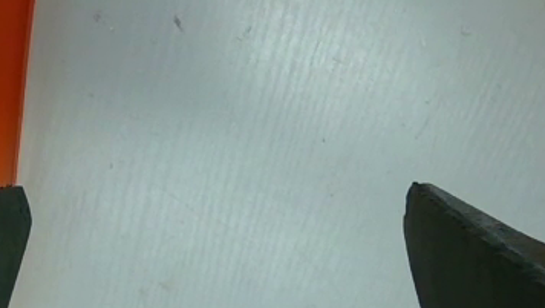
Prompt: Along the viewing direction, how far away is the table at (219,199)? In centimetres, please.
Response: 31.6 cm

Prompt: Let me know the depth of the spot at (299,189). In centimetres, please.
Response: 32.2 cm

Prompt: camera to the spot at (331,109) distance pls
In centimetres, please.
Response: 31.2 cm

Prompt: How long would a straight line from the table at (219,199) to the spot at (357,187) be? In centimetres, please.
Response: 6.7 cm

